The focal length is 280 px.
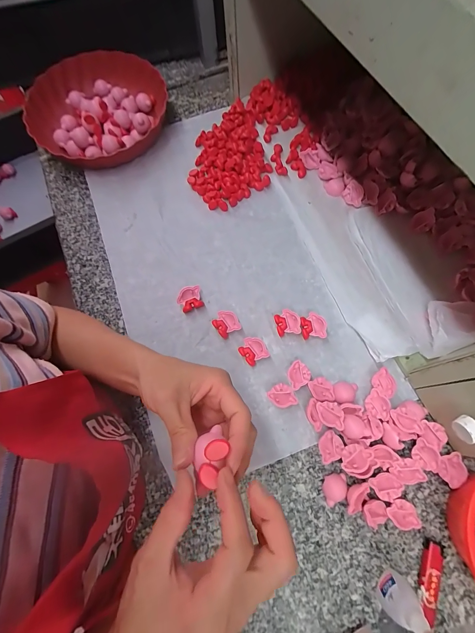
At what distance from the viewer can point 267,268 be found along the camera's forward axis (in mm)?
435

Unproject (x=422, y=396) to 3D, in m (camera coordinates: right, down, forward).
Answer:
(0.234, 0.102, 0.358)

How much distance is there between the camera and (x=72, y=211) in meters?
0.487

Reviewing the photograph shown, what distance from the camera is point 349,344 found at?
1.272ft

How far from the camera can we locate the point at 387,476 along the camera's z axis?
0.329 meters

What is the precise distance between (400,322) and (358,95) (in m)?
0.398

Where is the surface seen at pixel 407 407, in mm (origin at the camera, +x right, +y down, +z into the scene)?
(206, 111, 344)

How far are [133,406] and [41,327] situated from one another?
0.151 metres

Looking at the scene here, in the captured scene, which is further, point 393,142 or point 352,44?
point 393,142

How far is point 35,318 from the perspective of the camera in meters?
0.300

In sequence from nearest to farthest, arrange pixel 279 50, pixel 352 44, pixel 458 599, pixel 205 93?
1. pixel 352 44
2. pixel 458 599
3. pixel 279 50
4. pixel 205 93

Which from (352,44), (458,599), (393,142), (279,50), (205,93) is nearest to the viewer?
(352,44)

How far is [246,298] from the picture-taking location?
42.1 centimetres

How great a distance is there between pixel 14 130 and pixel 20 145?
3.6 cm

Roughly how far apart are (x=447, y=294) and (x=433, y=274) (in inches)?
1.29

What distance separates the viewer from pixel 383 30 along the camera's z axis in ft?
0.682

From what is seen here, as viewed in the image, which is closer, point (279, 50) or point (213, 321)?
point (213, 321)

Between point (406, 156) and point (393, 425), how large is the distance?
1.230ft

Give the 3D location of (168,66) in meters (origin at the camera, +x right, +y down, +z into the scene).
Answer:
(-0.146, -0.529, 0.597)

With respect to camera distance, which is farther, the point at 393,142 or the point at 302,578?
the point at 393,142

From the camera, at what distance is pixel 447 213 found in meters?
0.406

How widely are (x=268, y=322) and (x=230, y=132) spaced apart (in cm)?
35.0

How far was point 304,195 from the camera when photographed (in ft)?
1.497
